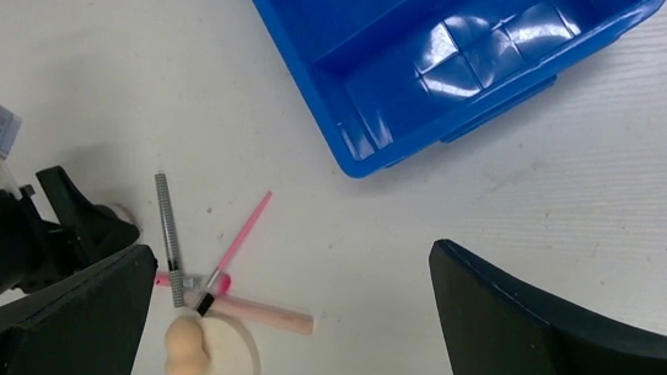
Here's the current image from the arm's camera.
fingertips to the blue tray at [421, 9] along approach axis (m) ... 0.23
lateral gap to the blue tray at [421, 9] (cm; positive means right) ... 8
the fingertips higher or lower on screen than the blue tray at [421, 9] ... lower
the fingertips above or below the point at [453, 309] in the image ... above
